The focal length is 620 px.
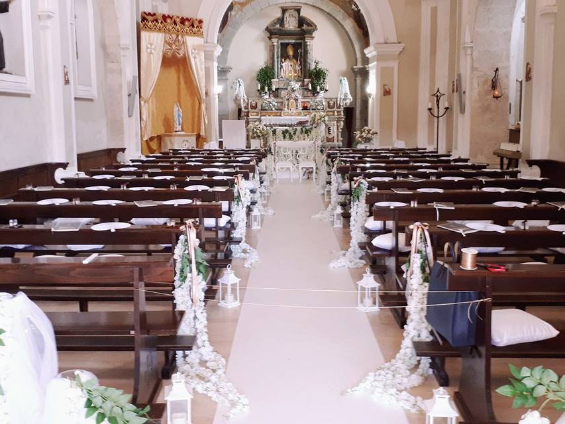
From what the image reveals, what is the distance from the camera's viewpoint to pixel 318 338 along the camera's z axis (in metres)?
4.30

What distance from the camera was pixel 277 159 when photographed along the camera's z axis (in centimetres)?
1526

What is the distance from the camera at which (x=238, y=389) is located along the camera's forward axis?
3.52m

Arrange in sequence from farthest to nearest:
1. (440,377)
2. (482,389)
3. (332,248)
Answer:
(332,248)
(440,377)
(482,389)

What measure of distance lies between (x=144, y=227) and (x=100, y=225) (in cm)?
29

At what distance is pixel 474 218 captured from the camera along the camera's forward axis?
4759mm

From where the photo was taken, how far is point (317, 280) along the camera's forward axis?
5780 millimetres

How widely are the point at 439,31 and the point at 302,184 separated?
520 centimetres

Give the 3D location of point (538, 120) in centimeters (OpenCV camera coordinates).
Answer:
(357, -127, 868)

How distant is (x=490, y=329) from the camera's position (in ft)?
9.38

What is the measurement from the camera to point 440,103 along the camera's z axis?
49.1 ft

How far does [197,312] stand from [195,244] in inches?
16.6

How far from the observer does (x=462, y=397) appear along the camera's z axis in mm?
3173

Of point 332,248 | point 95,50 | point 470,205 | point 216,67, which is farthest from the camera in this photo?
point 216,67

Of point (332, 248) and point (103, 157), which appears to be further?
point (103, 157)

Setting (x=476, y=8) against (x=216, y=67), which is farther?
(x=216, y=67)

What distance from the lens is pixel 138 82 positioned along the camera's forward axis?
514 inches

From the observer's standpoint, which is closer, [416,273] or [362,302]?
[416,273]

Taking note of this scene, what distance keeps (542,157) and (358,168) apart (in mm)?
2619

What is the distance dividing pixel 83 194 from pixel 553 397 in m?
4.89

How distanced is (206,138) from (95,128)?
5271 mm

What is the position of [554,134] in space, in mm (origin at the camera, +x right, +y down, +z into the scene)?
(3679, -1054, 8436)

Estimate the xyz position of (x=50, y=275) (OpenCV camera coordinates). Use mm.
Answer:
(-1081, 297, 2906)
